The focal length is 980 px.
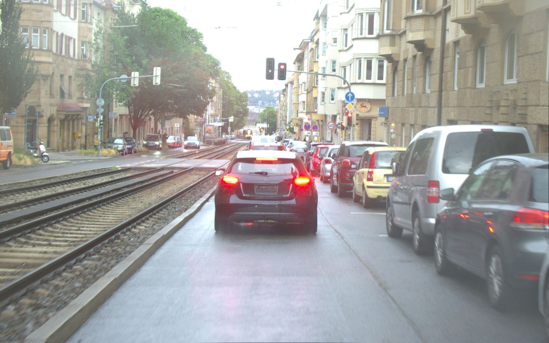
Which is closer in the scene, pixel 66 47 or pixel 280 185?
pixel 280 185

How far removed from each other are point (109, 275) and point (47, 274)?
0.73m

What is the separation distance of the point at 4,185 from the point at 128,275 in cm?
1744

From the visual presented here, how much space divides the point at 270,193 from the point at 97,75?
60.0 meters

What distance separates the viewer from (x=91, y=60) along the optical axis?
2944 inches

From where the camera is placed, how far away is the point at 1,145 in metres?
41.8

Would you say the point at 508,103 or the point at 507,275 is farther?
the point at 508,103

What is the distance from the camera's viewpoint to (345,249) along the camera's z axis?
563 inches

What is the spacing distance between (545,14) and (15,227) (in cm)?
1464

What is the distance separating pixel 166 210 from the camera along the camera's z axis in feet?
71.1

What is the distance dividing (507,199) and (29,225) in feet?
30.1

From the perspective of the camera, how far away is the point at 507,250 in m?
9.33

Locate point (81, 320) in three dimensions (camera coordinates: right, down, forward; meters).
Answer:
(-1.57, 1.24, 8.04)

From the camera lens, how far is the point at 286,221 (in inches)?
627

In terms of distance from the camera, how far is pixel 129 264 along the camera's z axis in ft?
40.2

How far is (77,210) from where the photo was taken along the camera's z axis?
20.0 m

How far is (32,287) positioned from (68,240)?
5685 mm

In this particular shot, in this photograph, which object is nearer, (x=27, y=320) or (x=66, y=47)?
(x=27, y=320)

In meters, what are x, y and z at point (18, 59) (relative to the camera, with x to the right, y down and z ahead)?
(-12.29, -5.20, 47.42)

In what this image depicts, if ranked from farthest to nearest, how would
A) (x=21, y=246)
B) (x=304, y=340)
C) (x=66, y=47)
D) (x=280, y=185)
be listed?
1. (x=66, y=47)
2. (x=280, y=185)
3. (x=21, y=246)
4. (x=304, y=340)

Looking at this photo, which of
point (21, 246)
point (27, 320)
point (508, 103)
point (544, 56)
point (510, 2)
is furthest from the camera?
point (508, 103)

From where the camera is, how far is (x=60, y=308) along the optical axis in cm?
906

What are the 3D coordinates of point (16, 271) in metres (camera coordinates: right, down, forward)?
(-3.12, 1.26, 11.93)
